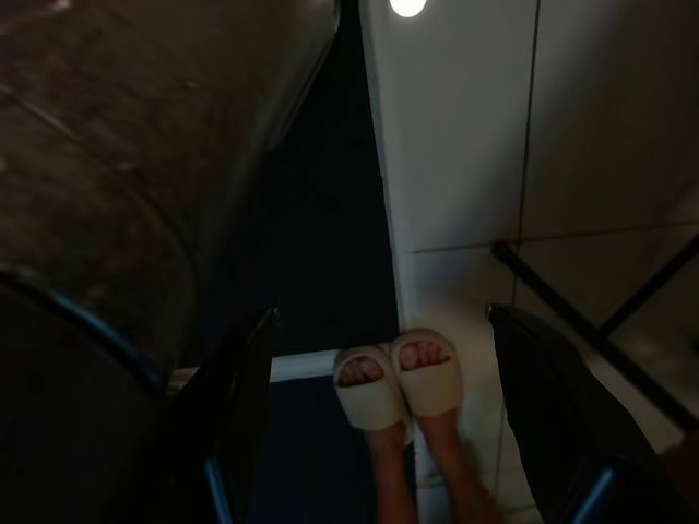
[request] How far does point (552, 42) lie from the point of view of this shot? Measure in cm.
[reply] 50 centimeters.
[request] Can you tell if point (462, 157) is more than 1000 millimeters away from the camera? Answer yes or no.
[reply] No.
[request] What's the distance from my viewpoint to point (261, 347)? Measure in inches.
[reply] 4 inches.
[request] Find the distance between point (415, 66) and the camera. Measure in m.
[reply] 0.50 meters.
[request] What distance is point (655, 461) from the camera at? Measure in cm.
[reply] 6 centimeters.
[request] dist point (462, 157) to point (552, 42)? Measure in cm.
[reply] 16 centimeters.
